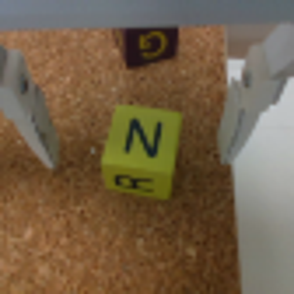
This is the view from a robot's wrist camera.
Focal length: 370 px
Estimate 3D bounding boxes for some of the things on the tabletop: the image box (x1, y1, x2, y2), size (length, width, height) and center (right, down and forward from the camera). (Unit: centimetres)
yellow letter cube: [102, 105, 182, 200], [3.5, 3.5, 3.5], [-0.2, 0.4, 19.3] cm

